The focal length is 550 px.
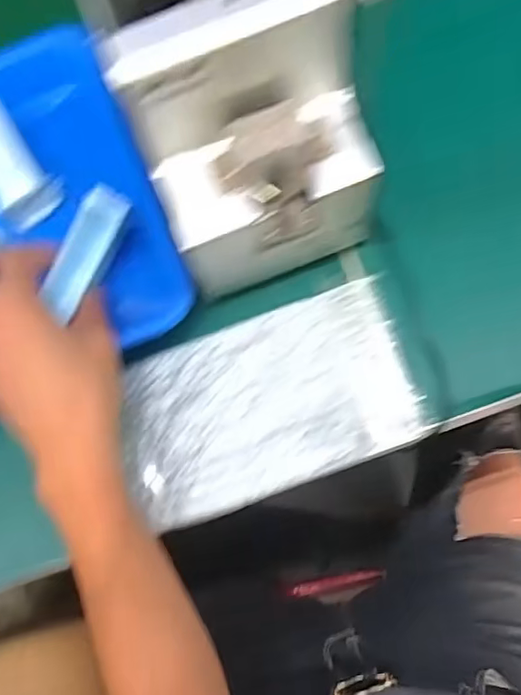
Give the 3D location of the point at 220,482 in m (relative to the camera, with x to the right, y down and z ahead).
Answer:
(-0.028, 0.097, 0.370)

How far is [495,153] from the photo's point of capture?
1.702 feet

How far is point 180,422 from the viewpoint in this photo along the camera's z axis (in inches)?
15.29

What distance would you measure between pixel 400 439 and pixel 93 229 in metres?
0.26

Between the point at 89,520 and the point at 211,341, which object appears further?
the point at 211,341

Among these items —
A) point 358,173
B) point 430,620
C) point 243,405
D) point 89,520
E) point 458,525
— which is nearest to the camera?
point 89,520

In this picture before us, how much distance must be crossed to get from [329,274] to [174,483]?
0.614 ft

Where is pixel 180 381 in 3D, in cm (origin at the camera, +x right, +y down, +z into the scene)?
(-5.7, 2.9, 39.8)

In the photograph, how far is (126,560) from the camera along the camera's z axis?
0.32 m

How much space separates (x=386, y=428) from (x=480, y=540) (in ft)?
0.83

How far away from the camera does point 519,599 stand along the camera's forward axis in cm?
50.1

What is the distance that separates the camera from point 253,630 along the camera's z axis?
0.67 m

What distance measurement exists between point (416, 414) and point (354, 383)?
0.05m

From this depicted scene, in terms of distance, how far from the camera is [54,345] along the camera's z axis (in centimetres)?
33.0

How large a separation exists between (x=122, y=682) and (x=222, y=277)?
0.899ft

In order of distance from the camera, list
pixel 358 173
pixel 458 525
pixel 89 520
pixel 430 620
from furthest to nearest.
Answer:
pixel 458 525 → pixel 430 620 → pixel 358 173 → pixel 89 520

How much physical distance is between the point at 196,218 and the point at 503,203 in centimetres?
30.1

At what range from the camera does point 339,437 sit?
371mm

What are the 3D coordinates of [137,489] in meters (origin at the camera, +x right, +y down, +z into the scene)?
(-0.086, 0.103, 0.377)

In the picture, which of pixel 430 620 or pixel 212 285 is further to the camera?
pixel 430 620

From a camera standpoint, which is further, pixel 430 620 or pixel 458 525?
pixel 458 525

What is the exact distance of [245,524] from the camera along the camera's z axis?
722 mm

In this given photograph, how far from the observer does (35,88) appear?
559 millimetres
